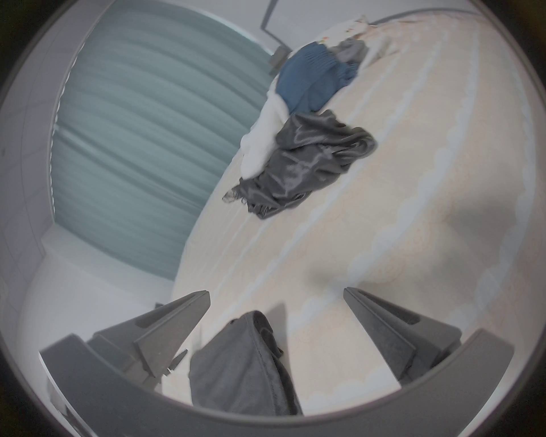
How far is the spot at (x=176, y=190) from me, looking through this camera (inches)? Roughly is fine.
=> 56
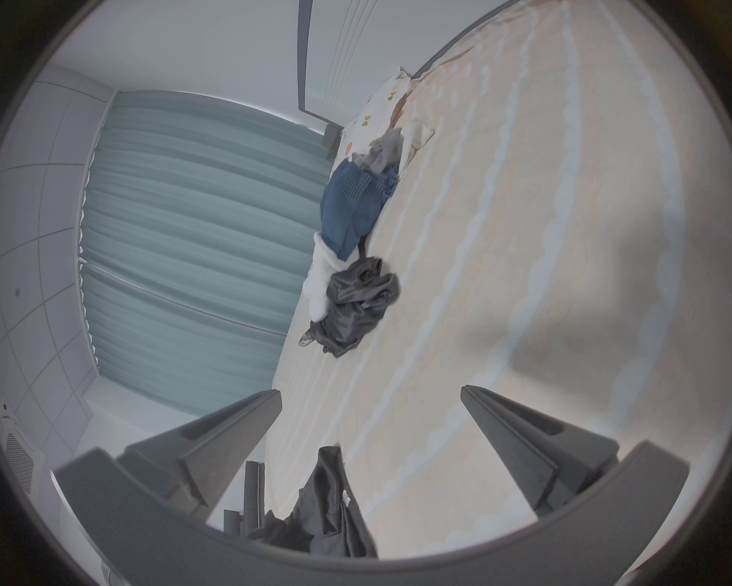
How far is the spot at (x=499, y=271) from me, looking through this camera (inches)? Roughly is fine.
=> 5
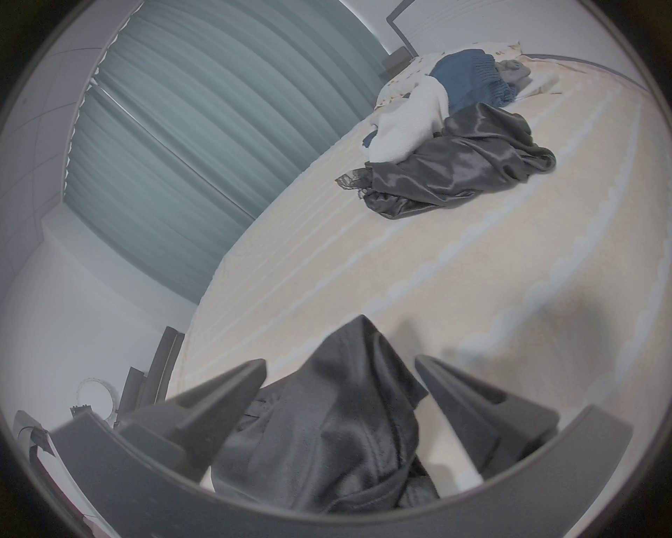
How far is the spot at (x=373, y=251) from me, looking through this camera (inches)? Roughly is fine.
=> 8
